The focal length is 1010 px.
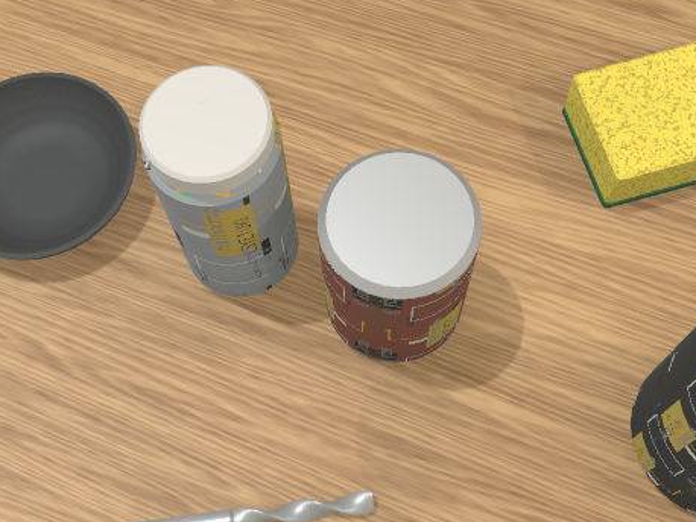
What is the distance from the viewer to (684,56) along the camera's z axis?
0.565 metres

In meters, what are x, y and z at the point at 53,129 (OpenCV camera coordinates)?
(-0.175, -0.078, 0.595)

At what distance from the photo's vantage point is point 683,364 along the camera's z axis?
0.441m

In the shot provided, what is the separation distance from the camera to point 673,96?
55.6 centimetres

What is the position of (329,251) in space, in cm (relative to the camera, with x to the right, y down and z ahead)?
(-0.9, -0.4, 45.2)

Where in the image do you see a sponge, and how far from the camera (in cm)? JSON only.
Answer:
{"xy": [680, 117], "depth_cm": 55.1}

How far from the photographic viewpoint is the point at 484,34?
61.9 centimetres

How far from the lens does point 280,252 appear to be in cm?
52.5

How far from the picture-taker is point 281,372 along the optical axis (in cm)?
54.3

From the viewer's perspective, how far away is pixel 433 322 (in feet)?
1.603

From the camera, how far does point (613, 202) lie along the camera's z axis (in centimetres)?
57.0

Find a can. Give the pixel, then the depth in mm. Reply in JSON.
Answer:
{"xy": [397, 252], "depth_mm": 449}
